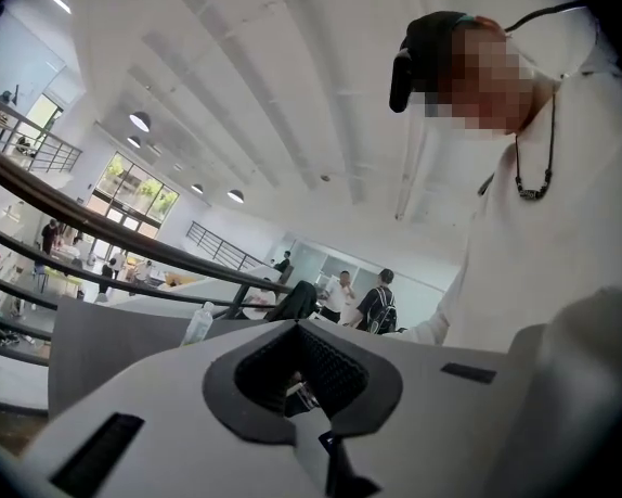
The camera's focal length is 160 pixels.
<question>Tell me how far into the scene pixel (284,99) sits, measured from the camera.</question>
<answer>2.189 metres</answer>
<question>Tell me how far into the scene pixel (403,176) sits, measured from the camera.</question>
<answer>2.409 metres</answer>
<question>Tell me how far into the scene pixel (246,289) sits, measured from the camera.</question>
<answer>1.058 metres</answer>
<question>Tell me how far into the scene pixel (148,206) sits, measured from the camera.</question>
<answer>4.440 metres</answer>
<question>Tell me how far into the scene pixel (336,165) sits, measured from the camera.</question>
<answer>3.284 metres</answer>
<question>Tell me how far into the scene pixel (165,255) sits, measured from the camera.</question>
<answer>0.542 metres</answer>
